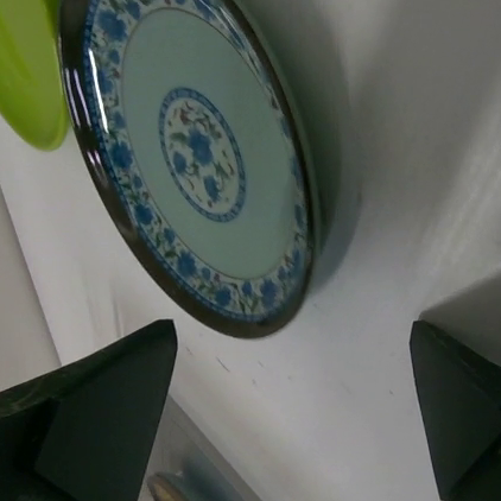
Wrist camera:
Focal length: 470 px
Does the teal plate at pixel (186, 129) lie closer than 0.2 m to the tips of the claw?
Yes
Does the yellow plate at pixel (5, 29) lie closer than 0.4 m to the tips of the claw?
Yes
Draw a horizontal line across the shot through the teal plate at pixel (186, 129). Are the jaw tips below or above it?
Below
